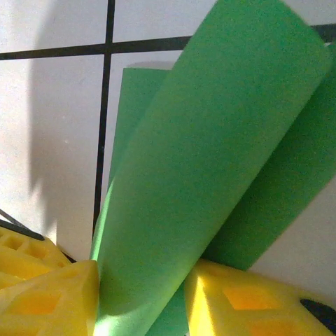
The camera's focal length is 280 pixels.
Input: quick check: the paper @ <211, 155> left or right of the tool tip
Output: Right, judging by the image.
